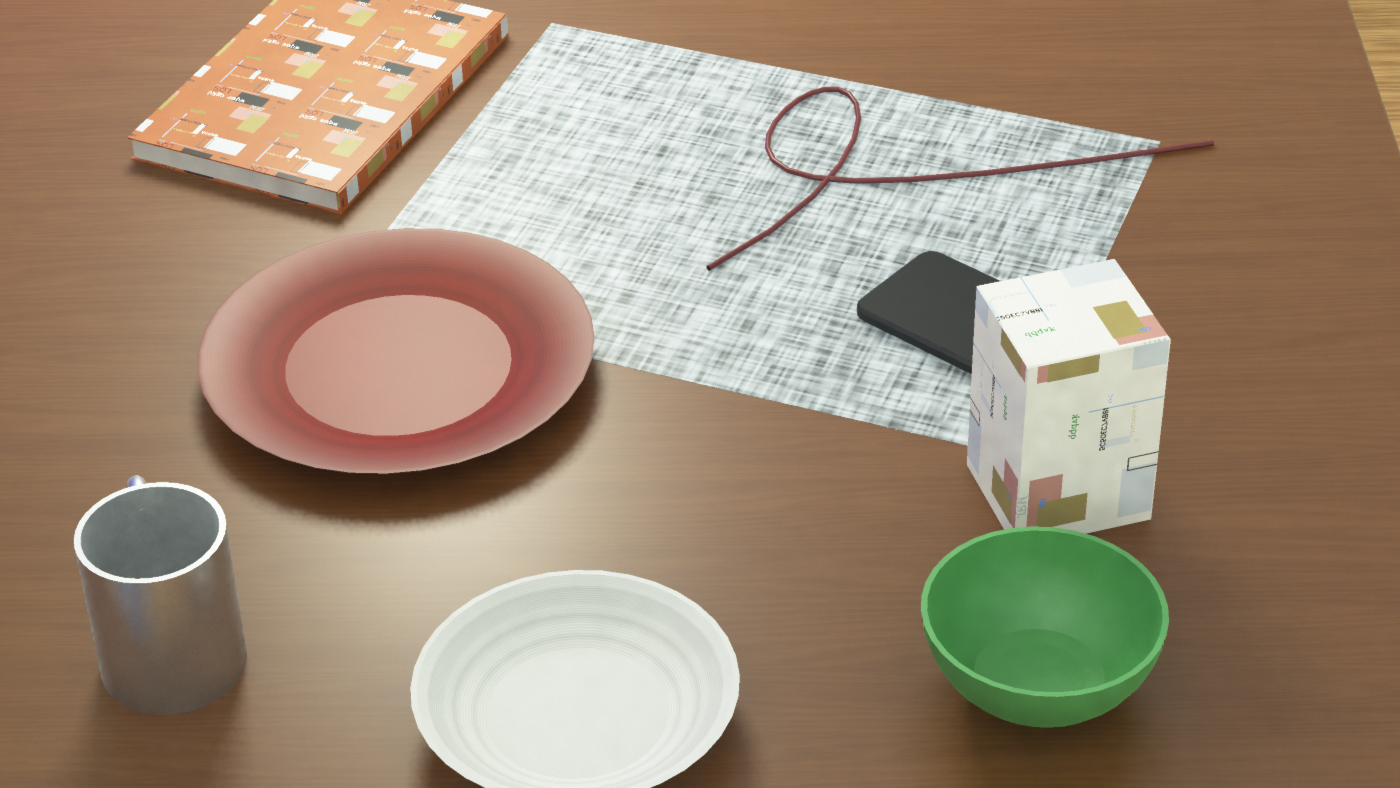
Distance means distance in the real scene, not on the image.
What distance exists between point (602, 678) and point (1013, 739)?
20.3 cm

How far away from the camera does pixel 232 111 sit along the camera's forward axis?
179.6 cm

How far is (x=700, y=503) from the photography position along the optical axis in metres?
1.526

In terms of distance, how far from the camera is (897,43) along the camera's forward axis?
1.874m

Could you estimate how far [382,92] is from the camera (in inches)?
71.24

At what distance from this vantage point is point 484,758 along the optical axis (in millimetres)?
1371

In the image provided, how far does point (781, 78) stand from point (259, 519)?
507 millimetres

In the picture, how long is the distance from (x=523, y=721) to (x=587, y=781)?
53 mm

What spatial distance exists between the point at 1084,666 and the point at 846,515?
0.538 ft

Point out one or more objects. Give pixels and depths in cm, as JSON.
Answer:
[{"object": "plate", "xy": [575, 683], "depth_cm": 141.8}, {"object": "box", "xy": [1067, 399], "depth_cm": 143.8}]

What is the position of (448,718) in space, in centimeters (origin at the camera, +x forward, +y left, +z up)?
(138.6, 12.1, -15.6)

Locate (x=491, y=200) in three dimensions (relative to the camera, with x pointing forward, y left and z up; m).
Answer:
(1.744, 0.126, 0.117)

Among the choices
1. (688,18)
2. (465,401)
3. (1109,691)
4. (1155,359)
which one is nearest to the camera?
(1109,691)

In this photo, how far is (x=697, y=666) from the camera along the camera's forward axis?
1411 millimetres

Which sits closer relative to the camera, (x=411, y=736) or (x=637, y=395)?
(x=411, y=736)

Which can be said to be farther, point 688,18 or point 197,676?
point 688,18

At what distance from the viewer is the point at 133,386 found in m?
1.611

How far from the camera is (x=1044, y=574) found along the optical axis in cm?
144.0
